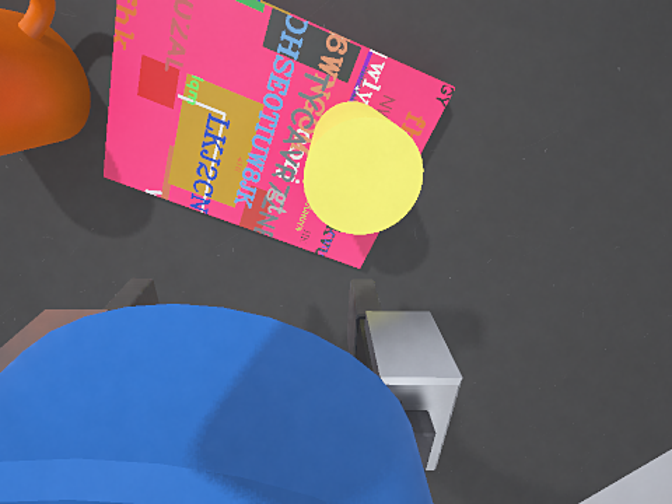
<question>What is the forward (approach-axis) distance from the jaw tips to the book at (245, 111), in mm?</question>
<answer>117 millimetres</answer>
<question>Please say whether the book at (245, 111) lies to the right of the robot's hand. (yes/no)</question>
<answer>no</answer>
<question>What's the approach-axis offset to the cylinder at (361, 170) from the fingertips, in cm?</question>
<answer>3.3 centimetres</answer>
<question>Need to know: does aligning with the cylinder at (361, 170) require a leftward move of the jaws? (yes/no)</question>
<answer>no</answer>
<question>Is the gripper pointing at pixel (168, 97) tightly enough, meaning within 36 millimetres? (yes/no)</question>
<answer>no</answer>
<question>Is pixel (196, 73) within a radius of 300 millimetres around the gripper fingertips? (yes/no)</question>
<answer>yes</answer>
